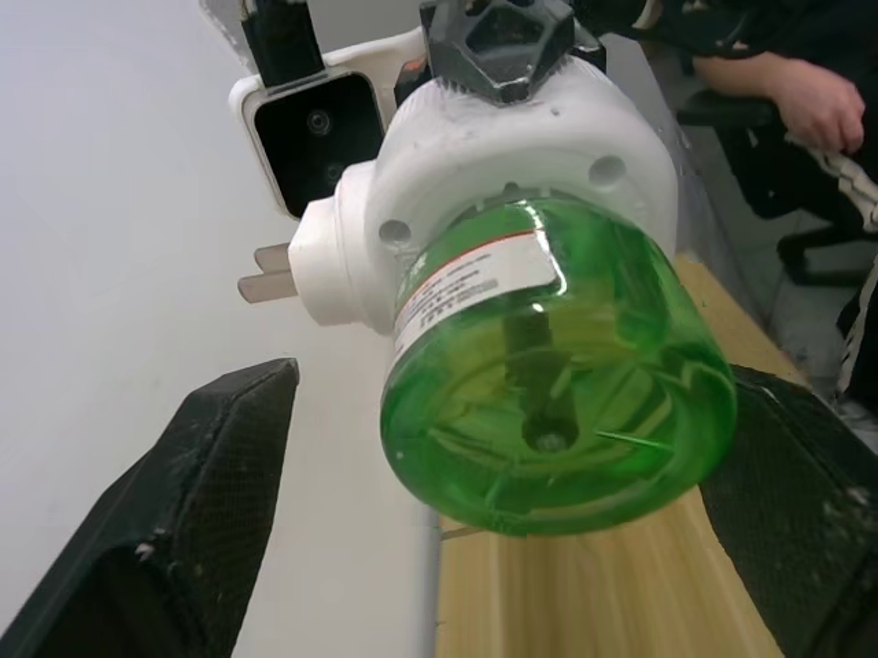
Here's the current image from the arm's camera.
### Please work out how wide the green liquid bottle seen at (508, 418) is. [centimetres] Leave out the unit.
4.4

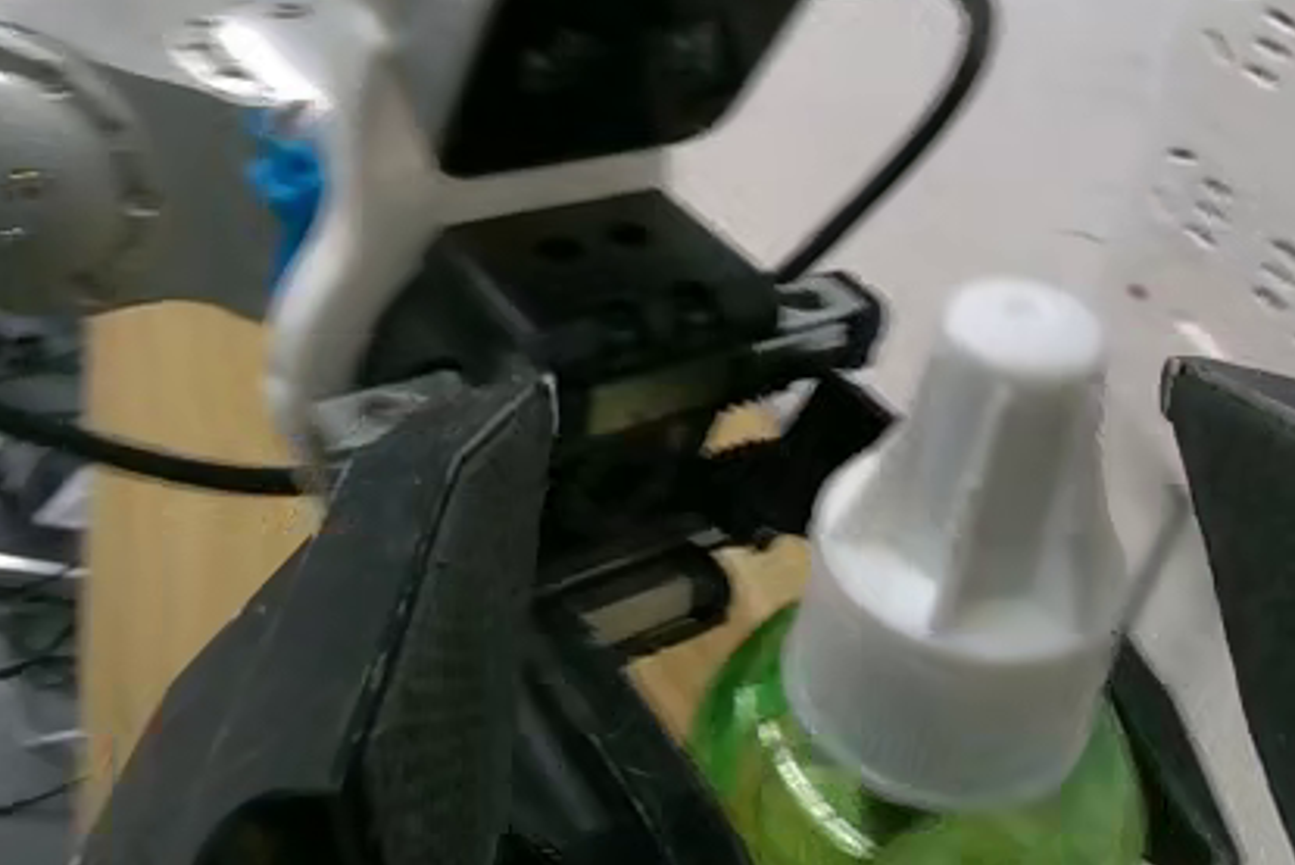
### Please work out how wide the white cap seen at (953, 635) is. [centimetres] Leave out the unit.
2.5

